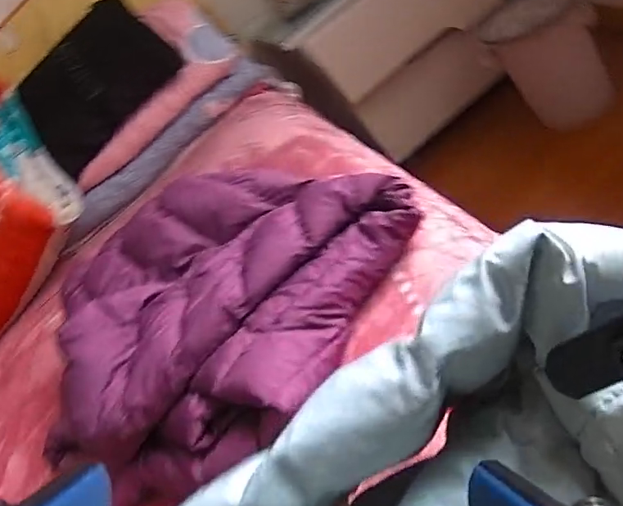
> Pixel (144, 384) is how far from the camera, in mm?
The camera is 436 mm from pixel (144, 384).
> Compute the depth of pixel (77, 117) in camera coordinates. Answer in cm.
Maybe 124.5 cm.
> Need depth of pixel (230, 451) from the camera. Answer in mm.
The camera is 391 mm from pixel (230, 451).
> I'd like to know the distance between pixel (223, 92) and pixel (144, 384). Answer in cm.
Approximately 96.1 cm.
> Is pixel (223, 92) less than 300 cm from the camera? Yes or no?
yes
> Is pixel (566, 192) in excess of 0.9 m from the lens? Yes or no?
yes
